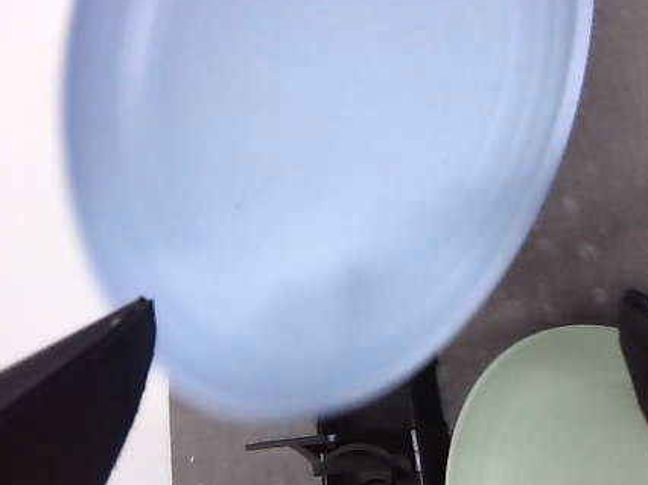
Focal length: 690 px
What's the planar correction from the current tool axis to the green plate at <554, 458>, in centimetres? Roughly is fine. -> Right 8 centimetres and down 18 centimetres
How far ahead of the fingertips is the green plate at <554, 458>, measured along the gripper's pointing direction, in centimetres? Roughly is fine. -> 16 centimetres
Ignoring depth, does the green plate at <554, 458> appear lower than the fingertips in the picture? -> Yes
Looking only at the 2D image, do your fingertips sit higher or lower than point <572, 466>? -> Higher
